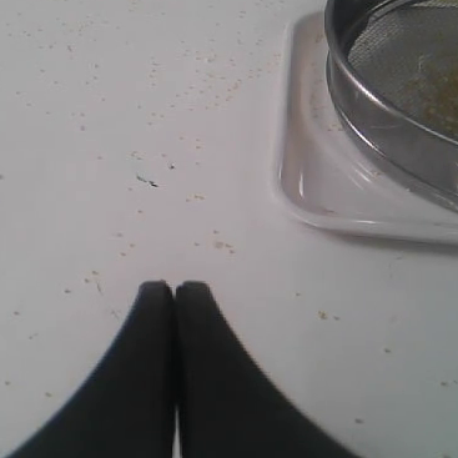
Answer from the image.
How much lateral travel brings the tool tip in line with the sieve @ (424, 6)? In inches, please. right by 6.6 in
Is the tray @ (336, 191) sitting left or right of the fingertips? right
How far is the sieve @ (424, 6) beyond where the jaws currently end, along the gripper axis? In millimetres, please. 315 mm
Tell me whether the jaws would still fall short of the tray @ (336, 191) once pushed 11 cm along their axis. yes
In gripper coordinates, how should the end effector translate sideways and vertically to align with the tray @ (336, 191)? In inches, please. right by 3.4 in, then down by 2.0 in
